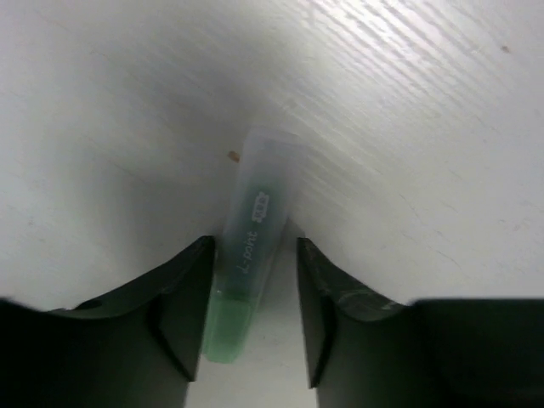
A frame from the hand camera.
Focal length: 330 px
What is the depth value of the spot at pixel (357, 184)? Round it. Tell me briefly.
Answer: The z-distance from the camera to the spot at pixel (357, 184) is 0.14 metres.
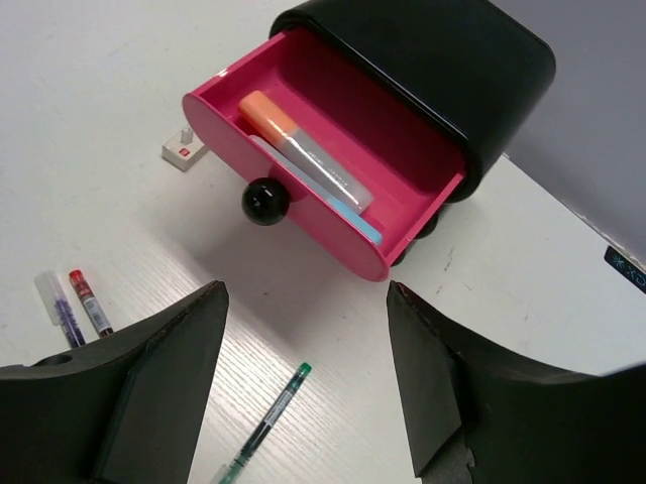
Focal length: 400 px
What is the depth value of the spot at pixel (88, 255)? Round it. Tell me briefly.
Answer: The z-distance from the camera to the spot at pixel (88, 255) is 0.34 metres.
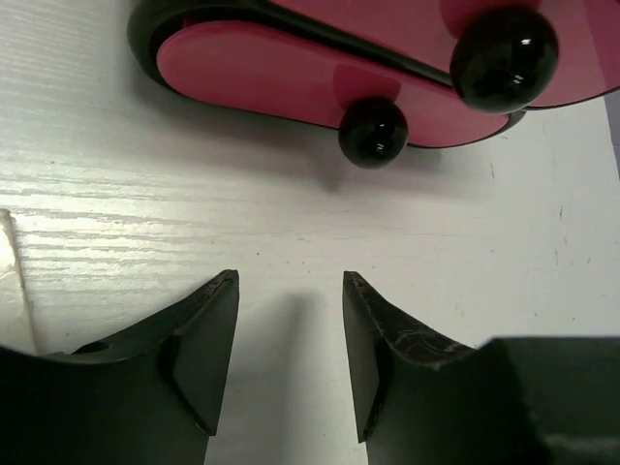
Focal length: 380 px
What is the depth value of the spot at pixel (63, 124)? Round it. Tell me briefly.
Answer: The z-distance from the camera to the spot at pixel (63, 124) is 0.13 metres.
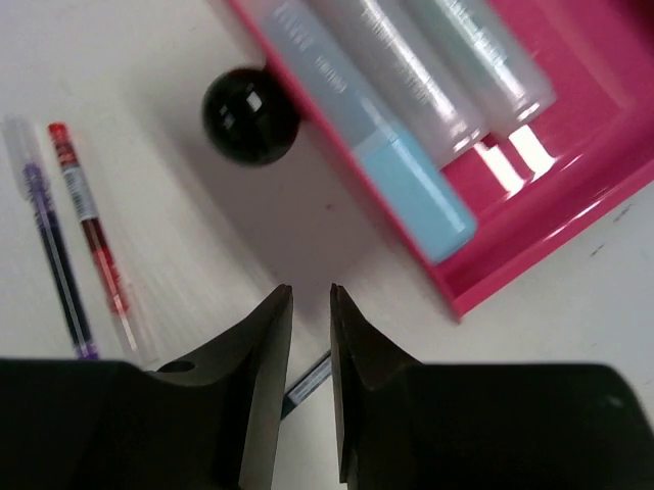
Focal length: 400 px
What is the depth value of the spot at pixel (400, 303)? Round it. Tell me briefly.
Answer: The z-distance from the camera to the spot at pixel (400, 303) is 0.24 metres.
